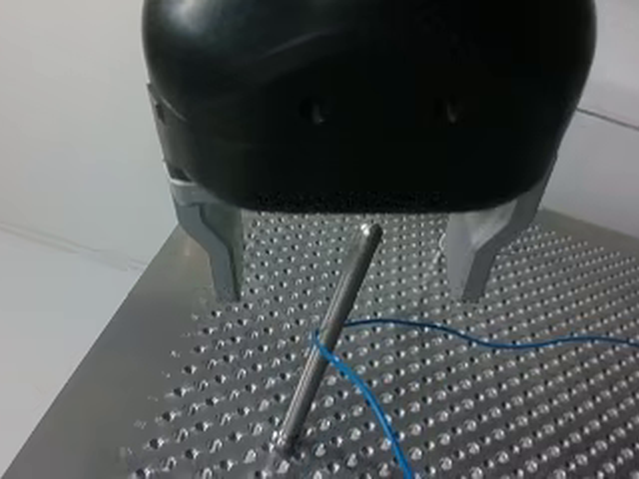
Pick the farther one: pixel (x=48, y=186) or the perforated tabletop @ (x=572, y=428).

pixel (x=48, y=186)

Range to pixel (x=86, y=400)?

0.341 m

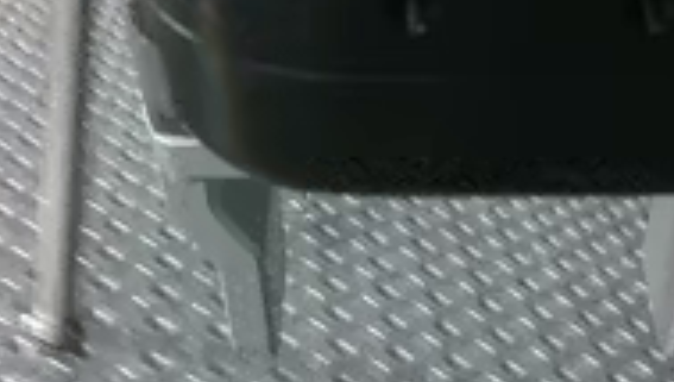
Pick the farther one: the upright post @ (x=65, y=83) or pixel (x=493, y=205).

pixel (x=493, y=205)

Range to pixel (x=205, y=337)?

0.349 m

